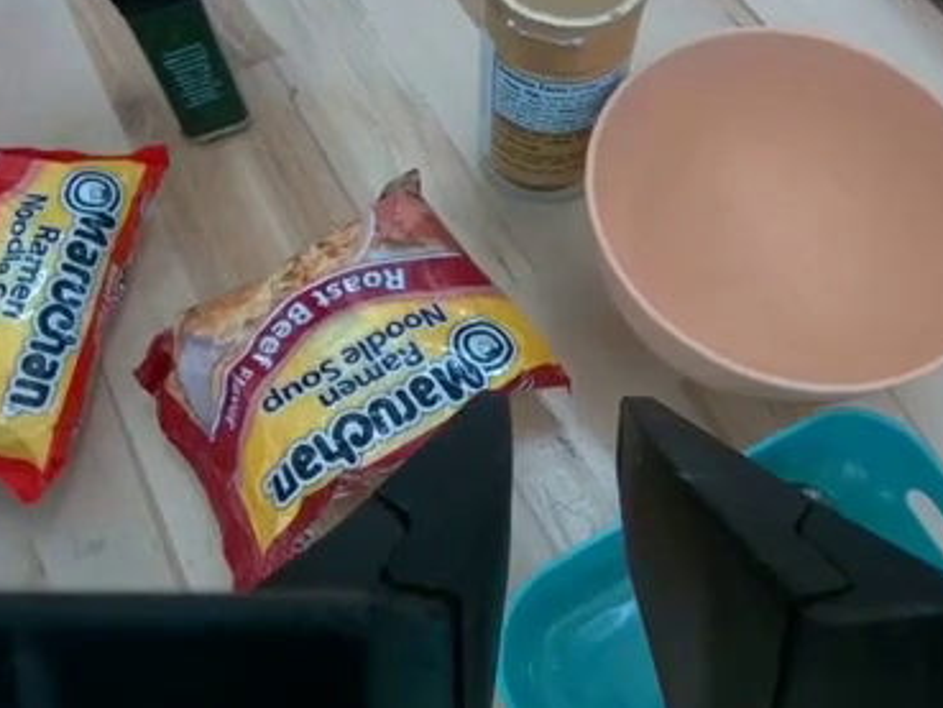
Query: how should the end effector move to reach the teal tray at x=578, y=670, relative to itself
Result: right by 0.018 m, down by 0.159 m, forward by 0.116 m
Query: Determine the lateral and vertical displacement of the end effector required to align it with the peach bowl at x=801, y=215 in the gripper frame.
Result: right by 0.120 m, down by 0.040 m
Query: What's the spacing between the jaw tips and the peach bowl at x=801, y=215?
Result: 0.274 m
